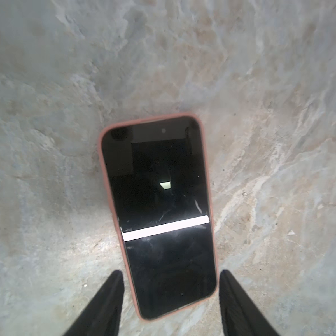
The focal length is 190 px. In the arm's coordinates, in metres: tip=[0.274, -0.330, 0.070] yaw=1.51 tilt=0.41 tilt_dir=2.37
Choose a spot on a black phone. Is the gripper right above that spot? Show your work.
Black phone: at (159, 209)
Spot straight below the gripper: (151, 233)
Offset right in the image ≈ 0.006 m
Offset up in the image ≈ 0.017 m
Image right, in the arm's axes = (cos(yaw), sin(yaw)) = (cos(1.51), sin(1.51)) = (0.061, 0.998)
Image up, in the arm's axes = (-sin(yaw), cos(yaw)) = (-0.998, 0.061)
Move = offset right × image right + offset up × image up = 0.006 × (0.061, 0.998) + 0.017 × (-0.998, 0.061) = (-0.017, 0.007) m
New position = tip + move = (0.274, -0.330) + (-0.017, 0.007) = (0.257, -0.323) m
Distance to move = √((-0.017)² + 0.007²) = 0.018 m
Lined up (within 0.02 m)? 0.018 < 0.02, so yes
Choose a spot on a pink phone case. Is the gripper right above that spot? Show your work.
Pink phone case: at (107, 186)
Spot straight below the gripper: (151, 233)
Offset right in the image ≈ -0.029 m
Offset up in the image ≈ 0.036 m
Image right, in the arm's axes = (cos(yaw), sin(yaw)) = (cos(1.51), sin(1.51)) = (0.061, 0.998)
Image up, in the arm's axes = (-sin(yaw), cos(yaw)) = (-0.998, 0.061)
Move = offset right × image right + offset up × image up = -0.029 × (0.061, 0.998) + 0.036 × (-0.998, 0.061) = (-0.038, -0.027) m
New position = tip + move = (0.274, -0.330) + (-0.038, -0.027) = (0.236, -0.357) m
Distance to move = √((-0.038)² + (-0.027)²) = 0.047 m
Lined up (within 0.02 m)? 0.047 ≥ 0.02, so no
